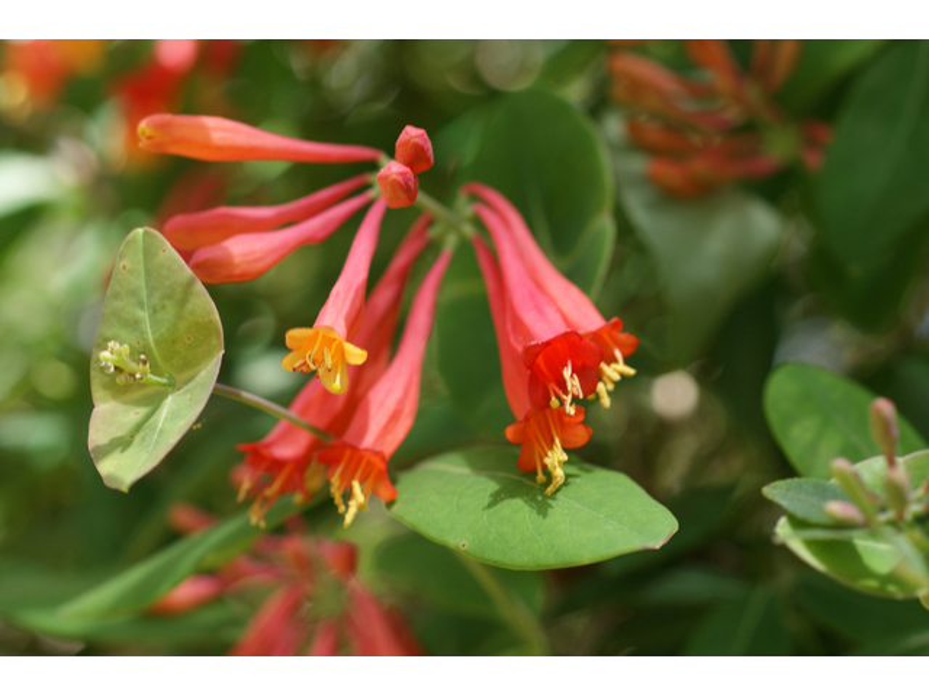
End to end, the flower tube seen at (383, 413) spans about 2 in.
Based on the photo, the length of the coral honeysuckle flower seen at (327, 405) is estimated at 2 in.
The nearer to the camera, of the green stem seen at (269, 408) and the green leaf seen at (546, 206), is the green stem.
